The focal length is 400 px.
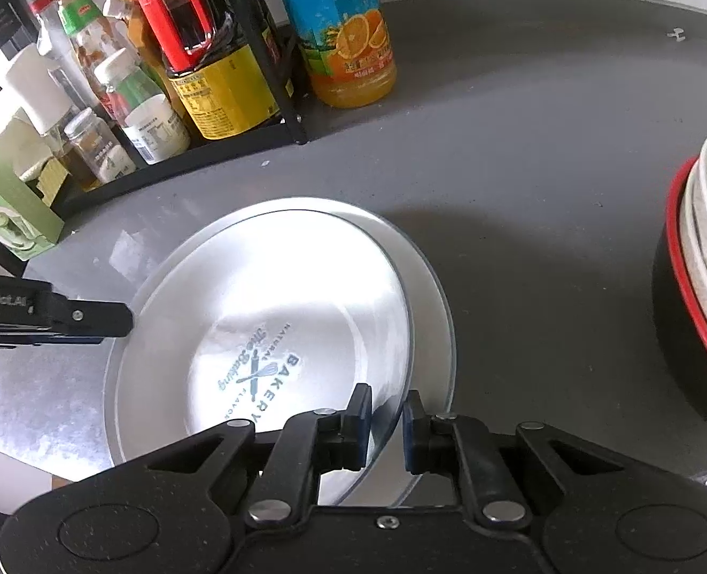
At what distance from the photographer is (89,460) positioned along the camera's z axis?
9.50 inches

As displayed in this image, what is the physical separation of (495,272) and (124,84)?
0.377m

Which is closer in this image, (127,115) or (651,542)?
(651,542)

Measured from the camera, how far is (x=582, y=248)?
0.728 feet

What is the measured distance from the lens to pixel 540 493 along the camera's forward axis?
0.062 metres

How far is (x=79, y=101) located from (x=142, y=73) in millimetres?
114

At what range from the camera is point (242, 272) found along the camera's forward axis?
21.5 centimetres

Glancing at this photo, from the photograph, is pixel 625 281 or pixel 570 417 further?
pixel 625 281

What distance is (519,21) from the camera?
38.1cm

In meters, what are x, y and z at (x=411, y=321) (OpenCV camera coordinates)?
(0.022, 0.013, 0.151)

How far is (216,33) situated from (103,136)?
0.619 feet

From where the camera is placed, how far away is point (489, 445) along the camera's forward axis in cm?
7.6

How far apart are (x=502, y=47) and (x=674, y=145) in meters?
0.216

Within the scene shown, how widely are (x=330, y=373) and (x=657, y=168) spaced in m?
0.290

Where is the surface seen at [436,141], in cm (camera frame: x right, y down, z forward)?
(6.5, -11.9, 30.0)

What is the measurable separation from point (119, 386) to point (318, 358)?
0.114m

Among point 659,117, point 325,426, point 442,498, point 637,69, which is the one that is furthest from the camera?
point 637,69

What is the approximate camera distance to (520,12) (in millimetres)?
370

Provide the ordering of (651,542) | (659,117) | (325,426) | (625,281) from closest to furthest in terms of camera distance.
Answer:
(651,542)
(325,426)
(625,281)
(659,117)

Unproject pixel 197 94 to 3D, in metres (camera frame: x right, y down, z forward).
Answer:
(-0.137, -0.165, 0.293)

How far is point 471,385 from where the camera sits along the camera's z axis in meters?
0.203

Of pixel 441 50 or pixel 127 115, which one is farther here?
pixel 441 50

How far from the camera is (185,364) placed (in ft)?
0.677
